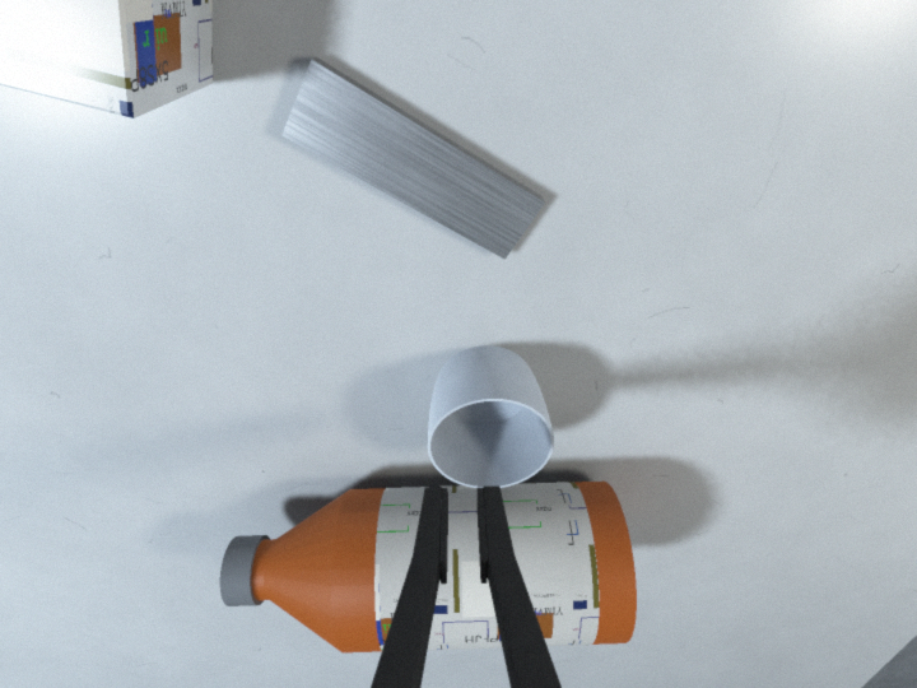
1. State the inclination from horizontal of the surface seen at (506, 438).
Approx. 84°.
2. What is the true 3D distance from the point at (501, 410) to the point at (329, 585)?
Approx. 3.9 in.
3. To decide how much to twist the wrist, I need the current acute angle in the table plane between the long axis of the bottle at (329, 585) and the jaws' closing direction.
Approx. 1°.
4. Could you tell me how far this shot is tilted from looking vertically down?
Approx. 35°.
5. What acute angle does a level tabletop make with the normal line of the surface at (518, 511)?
Approx. 2°.
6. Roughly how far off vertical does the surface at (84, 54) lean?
Approx. 90°.
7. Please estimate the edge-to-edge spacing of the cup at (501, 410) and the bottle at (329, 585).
Approx. 0.8 in.
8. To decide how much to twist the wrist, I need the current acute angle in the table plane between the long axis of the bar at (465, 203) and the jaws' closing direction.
Approx. 32°.
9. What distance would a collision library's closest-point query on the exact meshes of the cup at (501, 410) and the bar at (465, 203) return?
Approx. 1.6 in.
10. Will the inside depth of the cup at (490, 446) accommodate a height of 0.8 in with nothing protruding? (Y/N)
Y.
